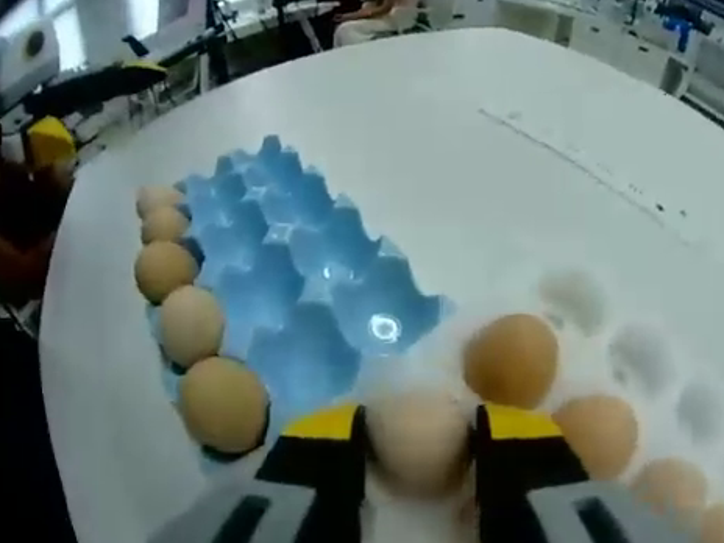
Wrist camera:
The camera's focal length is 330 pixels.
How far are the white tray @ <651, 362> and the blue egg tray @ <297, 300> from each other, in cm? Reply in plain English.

The distance from the white tray @ <651, 362> to the blue egg tray @ <297, 300> is 18.6 cm.

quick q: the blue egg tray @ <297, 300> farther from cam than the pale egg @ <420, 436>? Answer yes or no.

yes

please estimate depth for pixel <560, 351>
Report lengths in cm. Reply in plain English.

Measured from the camera, pixel <560, 351> is 12.7 cm away.

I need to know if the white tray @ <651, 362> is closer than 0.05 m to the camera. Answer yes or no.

no

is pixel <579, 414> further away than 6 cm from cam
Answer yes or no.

yes

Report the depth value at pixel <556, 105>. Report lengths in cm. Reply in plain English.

The distance from the camera to pixel <556, 105> is 35.2 cm.

